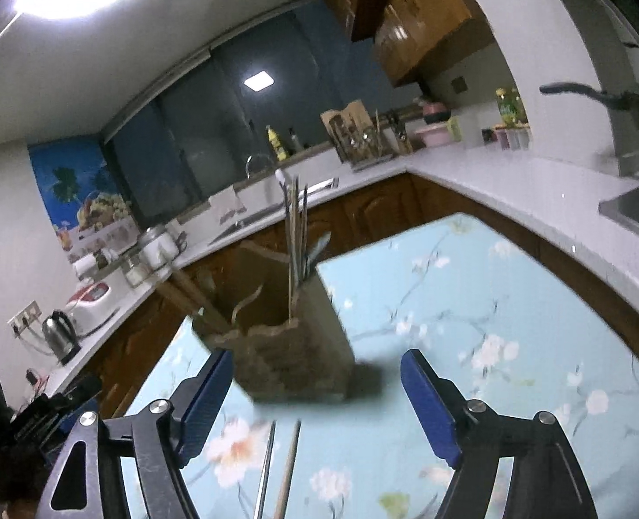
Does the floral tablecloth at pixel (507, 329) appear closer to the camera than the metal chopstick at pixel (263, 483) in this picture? no
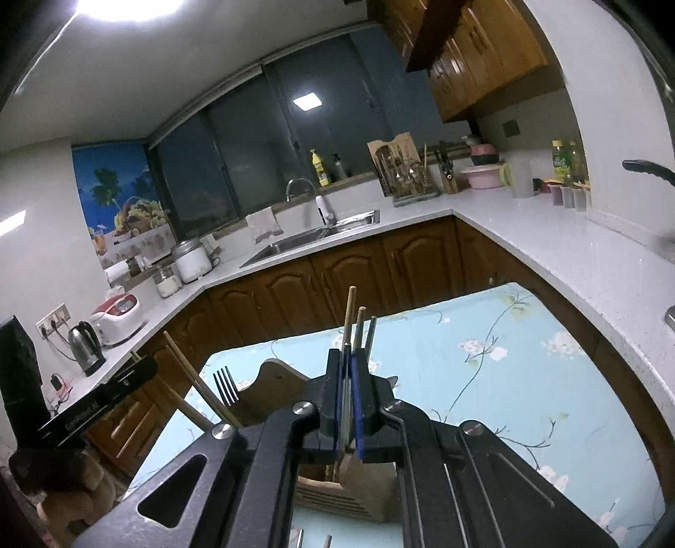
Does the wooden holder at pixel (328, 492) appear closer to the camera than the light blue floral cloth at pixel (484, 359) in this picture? yes
